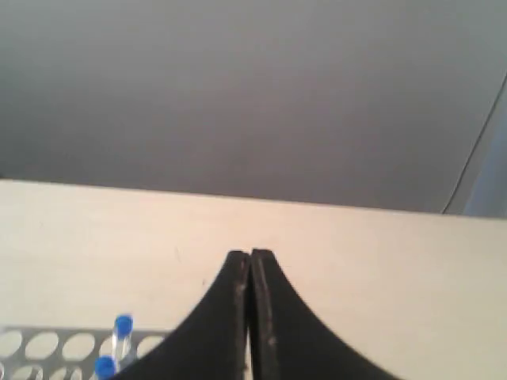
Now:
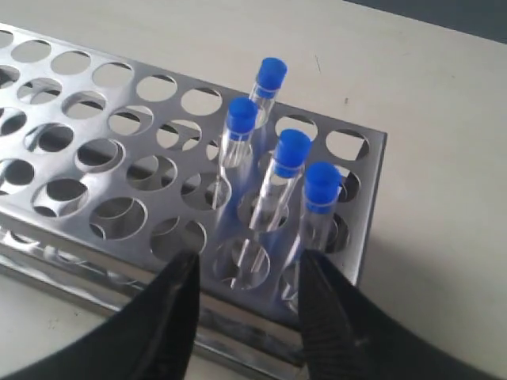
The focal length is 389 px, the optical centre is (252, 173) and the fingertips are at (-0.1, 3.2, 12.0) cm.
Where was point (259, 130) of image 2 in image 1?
[125, 358]
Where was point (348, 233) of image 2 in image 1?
out of view
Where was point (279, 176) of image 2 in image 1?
out of view
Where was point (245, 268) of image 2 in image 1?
out of view
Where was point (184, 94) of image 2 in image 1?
[66, 342]
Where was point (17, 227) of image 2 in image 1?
out of view
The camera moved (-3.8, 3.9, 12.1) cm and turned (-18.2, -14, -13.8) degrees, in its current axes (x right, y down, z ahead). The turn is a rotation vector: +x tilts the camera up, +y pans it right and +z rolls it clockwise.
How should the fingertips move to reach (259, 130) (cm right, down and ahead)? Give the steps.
In image 1: (125, 358)
Lens distortion: small
With the camera's turn undone = (125, 358) rotated by (18.2, 14, 13.8) degrees = (209, 198)
Parallax in y = 198 - 130 = 68 px
Pixels from centre = 198 - 173 = 25 px
Depth = (focal length * move down - pixels from centre * move ahead) / parallax = (389 * 3.9 - 25 * 12.1) / 68 = (1517.1 - 302.5) / 68 = 1214.6 / 68 = 17.9 cm
Right of the camera = (x - centre x) * depth / focal length = (259 - 252) * 17.9 / 389 = 0.3 cm
Down from the camera = (y - centre y) * depth / focal length = (130 - 173) * 17.9 / 389 = -2.0 cm
Offset = (right, down, depth) - fingertips = (0.3, -2.0, 17.9) - (-0.1, 3.2, 12.0) = (0.4, -5.2, 5.9) cm
Is that point where the fingertips would close? no
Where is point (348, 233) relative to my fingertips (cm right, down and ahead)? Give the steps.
In image 1: out of view, so can't triangulate
Estimated depth ~ 15.5 cm
Right of the camera = (x - centre x) * depth / focal length = (348 - 252) * 15.5 / 389 = 3.8 cm
Down from the camera = (y - centre y) * depth / focal length = (233 - 173) * 15.5 / 389 = 2.4 cm
Offset = (right, down, depth) - fingertips = (3.8, 2.4, 15.5) - (-0.1, 3.2, 12.0) = (3.9, -0.8, 3.5) cm
Is that point where the fingertips would close? no
